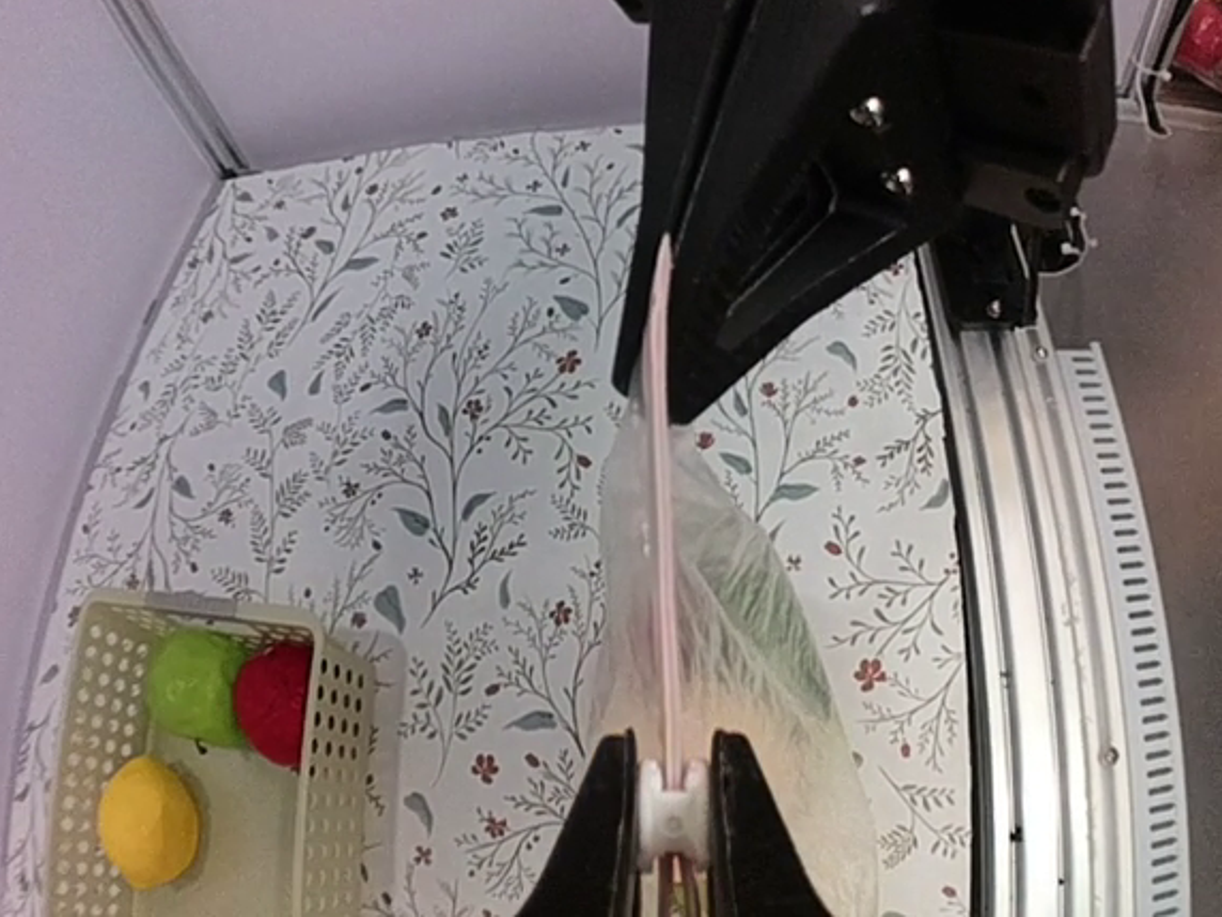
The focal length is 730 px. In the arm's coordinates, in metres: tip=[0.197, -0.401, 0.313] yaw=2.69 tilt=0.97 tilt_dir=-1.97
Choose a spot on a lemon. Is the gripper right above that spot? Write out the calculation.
Lemon: pixel (148, 811)
Where the gripper would land: (673, 763)
Error right in the picture ≈ -0.347 m
Error up in the picture ≈ -0.065 m
Picture right, in the arm's axes = (cos(yaw), sin(yaw)) = (cos(2.69), sin(2.69)) = (-0.900, 0.436)
Picture up, in the arm's axes = (-sin(yaw), cos(yaw)) = (-0.436, -0.900)
Move = error right × picture right + error up × picture up = -0.347 × (-0.900, 0.436) + (-0.065) × (-0.436, -0.900) = (0.341, -0.093) m
Target = tip + move = (0.197, -0.401) + (0.341, -0.093) = (0.538, -0.494) m
Distance to move = √(0.341² + (-0.093)²) = 0.353 m
Lined up (within 0.02 m)? 0.353 ≥ 0.02, so no
